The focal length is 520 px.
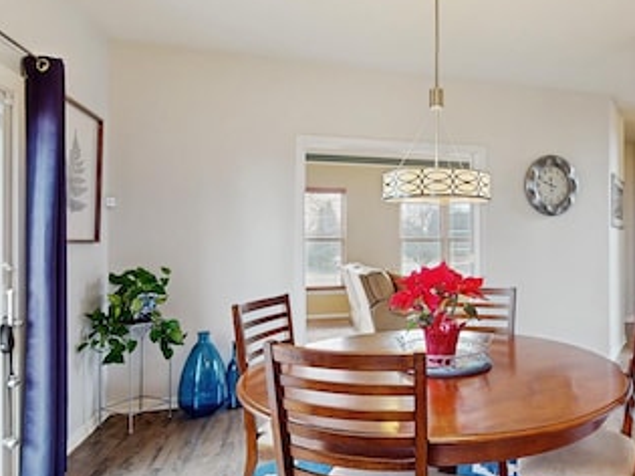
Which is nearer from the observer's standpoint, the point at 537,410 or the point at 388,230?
the point at 537,410

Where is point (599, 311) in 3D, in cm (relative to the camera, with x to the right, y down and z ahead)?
(259, 68, 435)

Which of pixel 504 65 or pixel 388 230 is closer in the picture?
pixel 504 65

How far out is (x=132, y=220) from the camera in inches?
163

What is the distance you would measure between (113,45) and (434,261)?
3.11 meters

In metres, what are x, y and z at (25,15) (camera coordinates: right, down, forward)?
(-1.33, -1.07, 2.93)

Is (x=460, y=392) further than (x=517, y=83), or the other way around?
(x=517, y=83)

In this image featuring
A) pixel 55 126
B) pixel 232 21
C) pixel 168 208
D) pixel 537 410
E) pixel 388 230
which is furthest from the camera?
pixel 388 230

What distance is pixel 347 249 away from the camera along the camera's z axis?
25.4 ft

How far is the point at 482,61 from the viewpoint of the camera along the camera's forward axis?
3.87 metres

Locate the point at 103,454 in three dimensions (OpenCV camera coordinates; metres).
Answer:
(-1.15, 1.23, 3.37)

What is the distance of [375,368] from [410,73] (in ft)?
11.5

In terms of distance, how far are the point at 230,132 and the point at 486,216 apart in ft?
7.04

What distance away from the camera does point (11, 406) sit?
2798 millimetres

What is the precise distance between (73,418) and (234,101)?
2.32m

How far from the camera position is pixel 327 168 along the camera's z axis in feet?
25.8

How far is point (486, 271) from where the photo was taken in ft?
14.0

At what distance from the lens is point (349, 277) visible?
17.3 ft

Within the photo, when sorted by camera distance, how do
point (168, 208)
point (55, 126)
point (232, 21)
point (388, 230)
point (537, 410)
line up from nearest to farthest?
point (537, 410) → point (55, 126) → point (232, 21) → point (168, 208) → point (388, 230)

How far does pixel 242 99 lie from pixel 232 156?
43 centimetres

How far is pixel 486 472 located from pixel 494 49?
282 cm

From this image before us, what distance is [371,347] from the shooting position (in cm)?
238

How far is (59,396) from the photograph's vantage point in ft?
9.35
